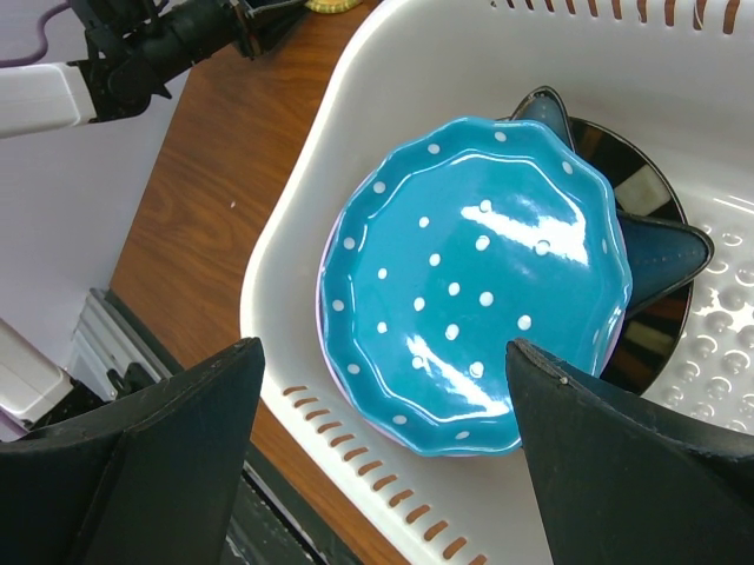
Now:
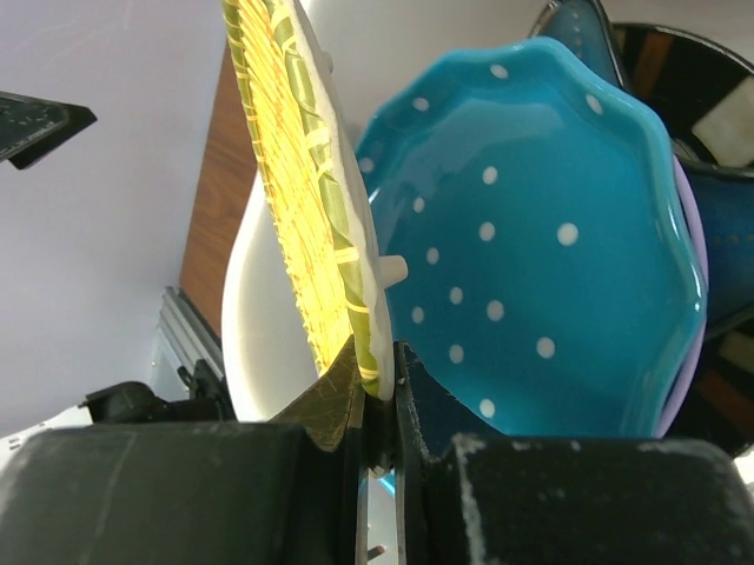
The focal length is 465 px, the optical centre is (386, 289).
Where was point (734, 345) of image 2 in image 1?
[634, 330]
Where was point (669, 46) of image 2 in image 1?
[600, 137]
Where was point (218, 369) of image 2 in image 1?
[155, 372]
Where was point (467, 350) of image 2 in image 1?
[461, 327]
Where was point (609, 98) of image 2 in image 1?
[578, 165]
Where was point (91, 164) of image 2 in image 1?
[35, 154]
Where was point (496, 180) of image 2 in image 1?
[490, 209]
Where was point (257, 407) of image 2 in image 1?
[274, 377]
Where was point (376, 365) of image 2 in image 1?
moved
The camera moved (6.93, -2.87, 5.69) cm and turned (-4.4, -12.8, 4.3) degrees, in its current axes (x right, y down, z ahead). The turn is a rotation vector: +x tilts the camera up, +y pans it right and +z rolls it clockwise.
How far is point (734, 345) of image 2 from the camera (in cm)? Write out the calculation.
In image 1: (634, 330)
Lens distortion: small
Corrected for the turn = (634, 330) rotated by (4.4, 12.8, -4.3) degrees = (789, 272)
Disparity in y = 272 - 345 = -73 px
Pixels from centre = 272 - 289 = -17 px
Depth = (focal length * move down - pixels from centre * move ahead) / disparity = (465 * (-2.87) - (-17) * 5.69) / (-73) = (-1334.55 - (-96.73)) / (-73) = -1237.82 / (-73) = 17.0 cm
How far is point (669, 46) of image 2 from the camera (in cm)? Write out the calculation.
In image 1: (600, 137)
Lens distortion: small
Corrected for the turn = (600, 137) rotated by (4.4, 12.8, -4.3) degrees = (737, 48)
Disparity in x = 737 - 669 = 68 px
Pixels from centre = 737 - 386 = 351 px
Depth = (focal length * move right - pixels from centre * move ahead) / disparity = (465 * 6.93 - 351 * 5.69) / 68 = (3222.45 - 1997.19) / 68 = 1225.26 / 68 = 18.0 cm
